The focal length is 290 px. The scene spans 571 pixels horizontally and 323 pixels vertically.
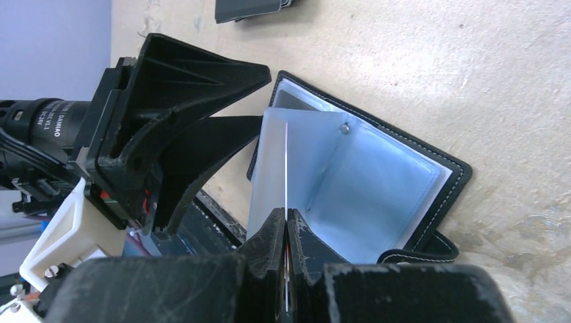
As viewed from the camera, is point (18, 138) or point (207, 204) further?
point (207, 204)

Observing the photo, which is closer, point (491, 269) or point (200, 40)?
point (491, 269)

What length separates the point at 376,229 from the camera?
185mm

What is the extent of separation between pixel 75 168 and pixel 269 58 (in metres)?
0.17

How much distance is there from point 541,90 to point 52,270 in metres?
0.23

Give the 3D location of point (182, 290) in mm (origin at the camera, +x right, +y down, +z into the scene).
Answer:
(-12, 13, 31)

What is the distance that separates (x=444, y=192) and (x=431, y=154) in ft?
0.07

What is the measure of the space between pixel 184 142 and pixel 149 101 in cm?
5.8

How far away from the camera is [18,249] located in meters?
0.65

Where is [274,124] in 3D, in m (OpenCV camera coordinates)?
(-0.009, -0.023, 0.167)

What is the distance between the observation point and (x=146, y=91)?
0.547 ft

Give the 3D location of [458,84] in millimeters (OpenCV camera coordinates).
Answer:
(86, -42, 150)

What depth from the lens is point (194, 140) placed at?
0.741ft

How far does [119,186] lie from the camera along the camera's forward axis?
14.5 centimetres

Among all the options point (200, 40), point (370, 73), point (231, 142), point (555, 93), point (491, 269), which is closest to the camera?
point (555, 93)

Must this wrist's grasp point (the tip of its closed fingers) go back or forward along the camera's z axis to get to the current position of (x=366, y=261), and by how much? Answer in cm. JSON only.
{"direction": "forward", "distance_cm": 4.3}

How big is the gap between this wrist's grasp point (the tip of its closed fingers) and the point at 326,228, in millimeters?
75

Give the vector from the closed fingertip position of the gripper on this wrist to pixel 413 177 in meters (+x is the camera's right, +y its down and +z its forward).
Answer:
(0.072, -0.019, 0.018)

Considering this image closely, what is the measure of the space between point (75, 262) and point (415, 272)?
6.61 inches

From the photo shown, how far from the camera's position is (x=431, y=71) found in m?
0.16

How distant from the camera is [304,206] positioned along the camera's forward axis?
215 mm

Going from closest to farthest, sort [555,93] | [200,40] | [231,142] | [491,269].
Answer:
1. [555,93]
2. [491,269]
3. [231,142]
4. [200,40]

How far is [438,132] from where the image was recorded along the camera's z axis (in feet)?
0.52

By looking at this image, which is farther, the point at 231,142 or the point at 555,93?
the point at 231,142

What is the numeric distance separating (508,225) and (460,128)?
0.05 meters

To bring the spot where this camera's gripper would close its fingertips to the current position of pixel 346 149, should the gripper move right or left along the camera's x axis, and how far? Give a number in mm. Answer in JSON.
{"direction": "right", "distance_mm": 39}

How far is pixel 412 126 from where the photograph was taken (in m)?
0.17
